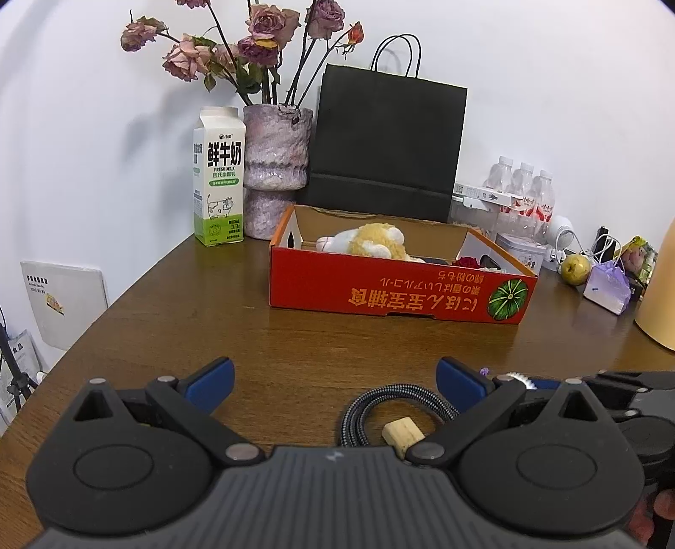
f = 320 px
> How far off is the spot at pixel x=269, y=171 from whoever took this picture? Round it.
49 centimeters, roughly.
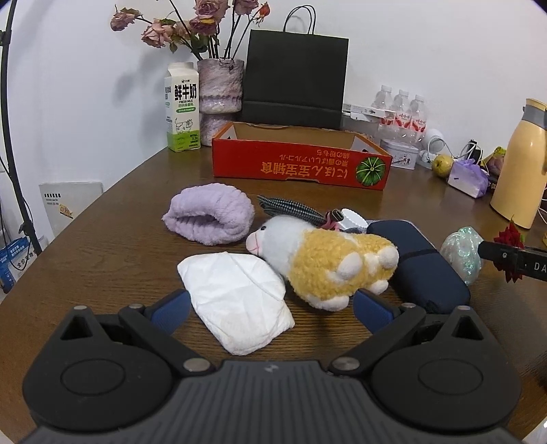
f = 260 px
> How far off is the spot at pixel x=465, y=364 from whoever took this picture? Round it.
5 centimeters, roughly.
